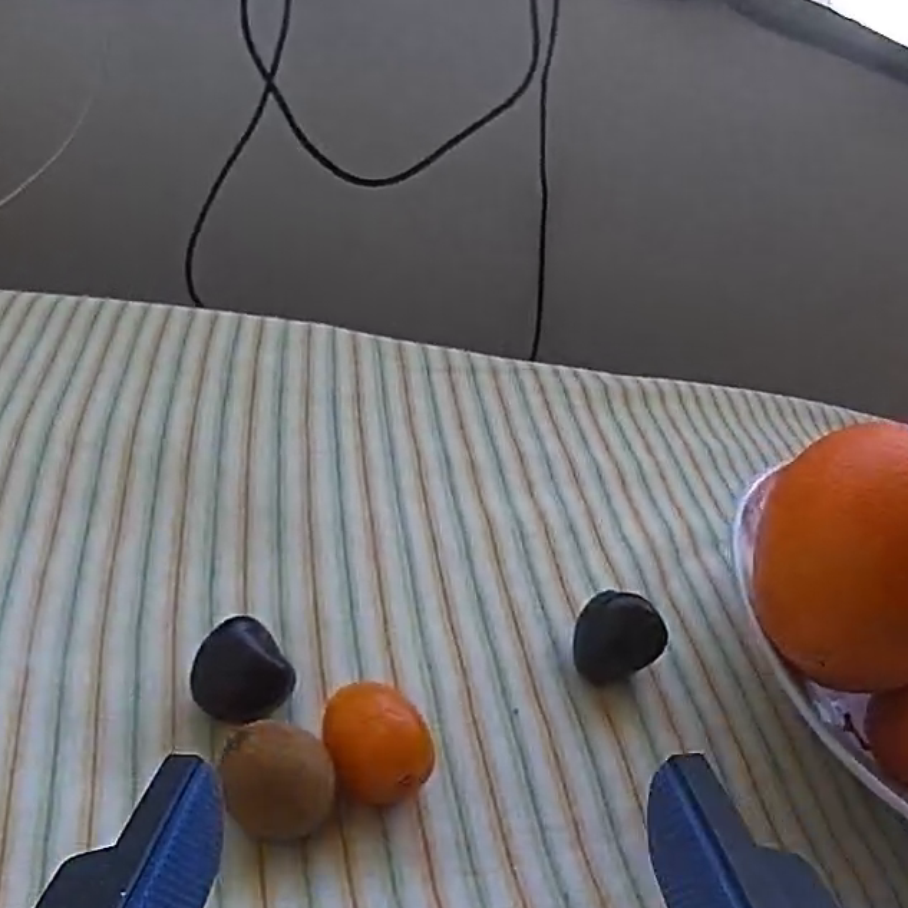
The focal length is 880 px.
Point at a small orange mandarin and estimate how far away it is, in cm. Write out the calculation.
Pixel: (379, 742)
Edge pixels: (354, 682), (403, 800)
Apparent size = sqrt((403 - 354)^2 + (800 - 682)^2) = 128 px
Real size ≈ 2.8 cm
Depth = focal length * real size / apparent size = 880 * 2.8 / 128 = 19.2 cm
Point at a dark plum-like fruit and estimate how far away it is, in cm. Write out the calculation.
Pixel: (243, 667)
Edge pixels: (199, 706), (278, 643)
Apparent size = sqrt((278 - 199)^2 + (706 - 643)^2) = 101 px
Real size ≈ 2.4 cm
Depth = focal length * real size / apparent size = 880 * 2.4 / 101 = 20.9 cm
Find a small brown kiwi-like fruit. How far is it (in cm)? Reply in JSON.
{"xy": [278, 778], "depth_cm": 17.4}
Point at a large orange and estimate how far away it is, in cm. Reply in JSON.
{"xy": [874, 552], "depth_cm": 18.5}
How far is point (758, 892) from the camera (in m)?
0.087
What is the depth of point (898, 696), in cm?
20.9
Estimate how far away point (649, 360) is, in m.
0.604
